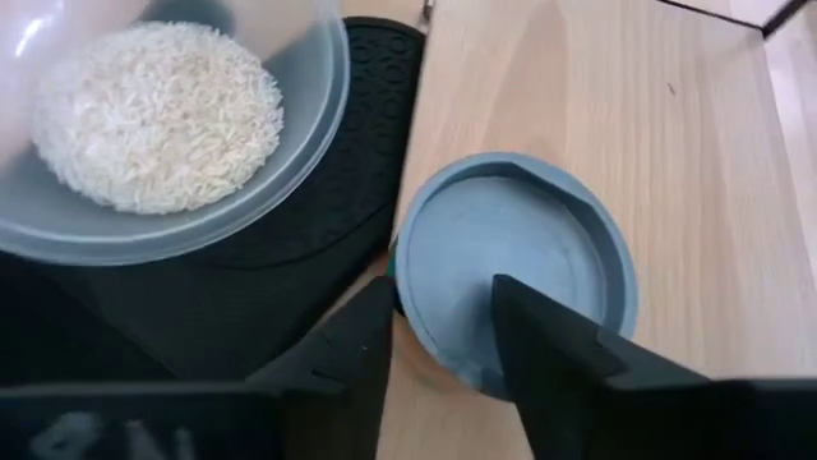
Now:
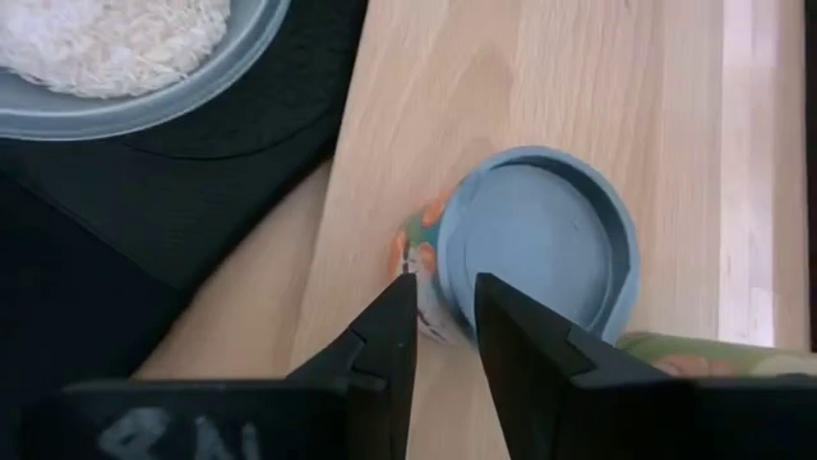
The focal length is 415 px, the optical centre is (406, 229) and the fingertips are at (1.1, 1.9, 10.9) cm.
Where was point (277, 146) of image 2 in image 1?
[327, 250]
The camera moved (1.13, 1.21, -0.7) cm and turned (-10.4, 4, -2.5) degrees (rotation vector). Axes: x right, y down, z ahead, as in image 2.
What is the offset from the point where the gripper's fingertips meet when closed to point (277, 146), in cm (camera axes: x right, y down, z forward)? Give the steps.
Match in image 1: (327, 250)
Lens distortion: small
Corrected for the turn = (327, 250) rotated by (10.4, -4, 2.5) degrees = (296, 170)
Disparity in y = 170 - 146 = 24 px
Pixels from centre = 170 - 229 = -59 px
Depth = (focal length * move down - pixels from centre * move ahead) / disparity = (415 * 1.21 - (-59) * (-0.7)) / 24 = (502.15 - 41.3) / 24 = 460.85 / 24 = 19.2 cm
Right of the camera = (x - centre x) * depth / focal length = (277 - 406) * 19.2 / 415 = -6.0 cm
Down from the camera = (y - centre y) * depth / focal length = (146 - 229) * 19.2 / 415 = -3.8 cm
Offset = (right, down, depth) - fingertips = (-6.0, -3.8, 19.2) - (1.1, 1.9, 10.9) = (-7.1, -5.7, 8.3) cm
Would the fingertips close on that exact spot? no
